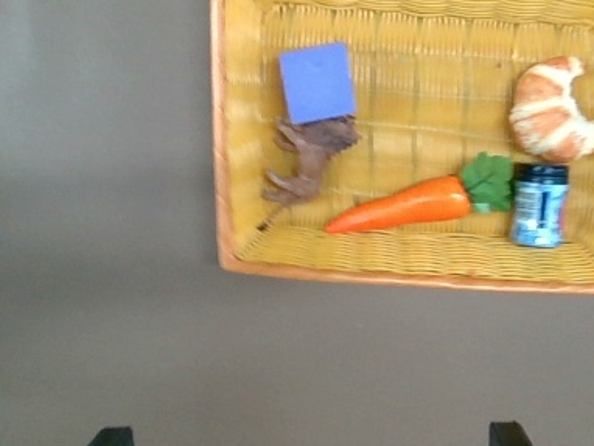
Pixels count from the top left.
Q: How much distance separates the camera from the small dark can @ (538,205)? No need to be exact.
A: 0.54 m.
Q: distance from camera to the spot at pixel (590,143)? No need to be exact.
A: 0.53 m.
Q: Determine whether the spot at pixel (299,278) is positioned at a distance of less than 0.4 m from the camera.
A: No.
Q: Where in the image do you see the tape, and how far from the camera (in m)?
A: I'd need a view that shows the tape, and this one doesn't.
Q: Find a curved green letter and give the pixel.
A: I don't see any curved green letter in this image.
